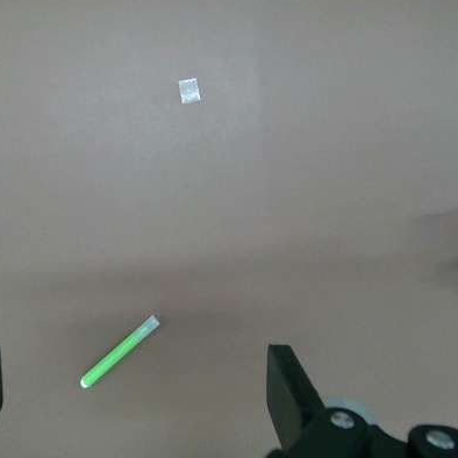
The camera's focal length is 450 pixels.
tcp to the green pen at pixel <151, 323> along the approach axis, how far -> about 41.8 centimeters
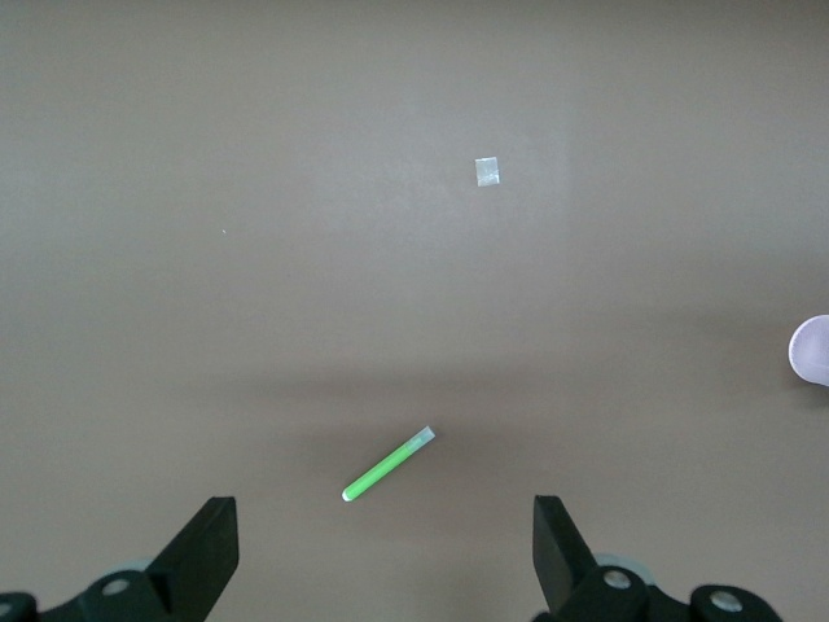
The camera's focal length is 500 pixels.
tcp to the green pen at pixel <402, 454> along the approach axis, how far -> about 41.2 centimeters
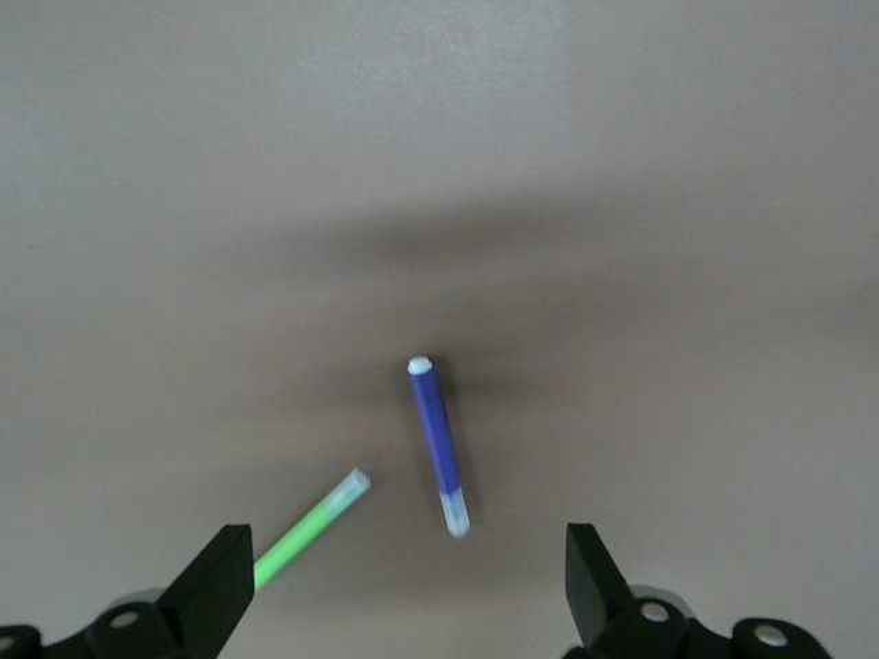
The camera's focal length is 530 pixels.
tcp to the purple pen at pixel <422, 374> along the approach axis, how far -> about 16.6 centimeters
